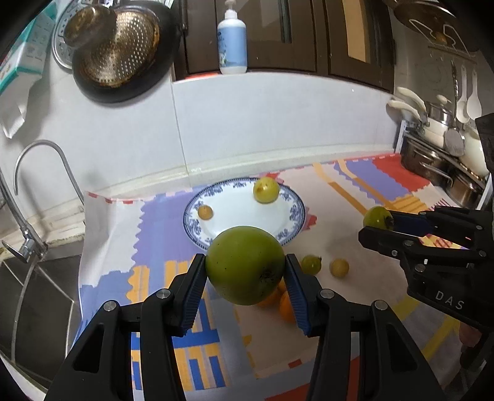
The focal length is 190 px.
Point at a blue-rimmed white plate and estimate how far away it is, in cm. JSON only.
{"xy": [287, 232], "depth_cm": 29.0}
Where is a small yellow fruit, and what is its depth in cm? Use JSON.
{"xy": [205, 212], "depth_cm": 32.9}
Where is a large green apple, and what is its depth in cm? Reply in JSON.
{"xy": [245, 268], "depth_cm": 9.5}
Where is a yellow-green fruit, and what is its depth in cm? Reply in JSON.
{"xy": [265, 190], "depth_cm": 34.0}
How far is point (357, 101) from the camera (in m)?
0.397
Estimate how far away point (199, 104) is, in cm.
32.7
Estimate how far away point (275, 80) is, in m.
0.331
